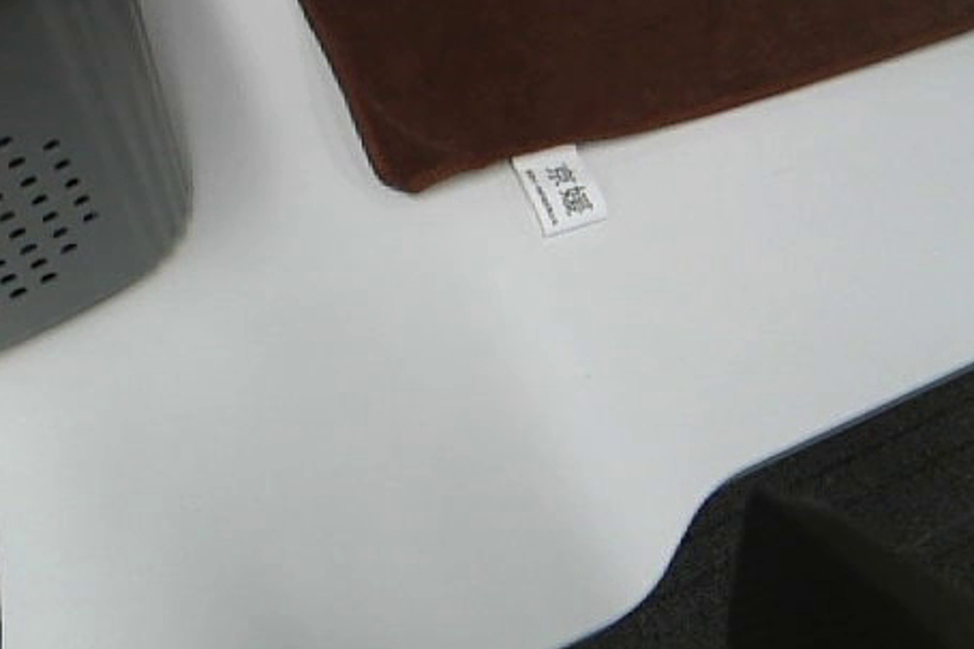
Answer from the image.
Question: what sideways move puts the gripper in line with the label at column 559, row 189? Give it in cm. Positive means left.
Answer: -7.7

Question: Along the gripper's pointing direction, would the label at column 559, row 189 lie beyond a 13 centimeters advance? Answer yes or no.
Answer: yes

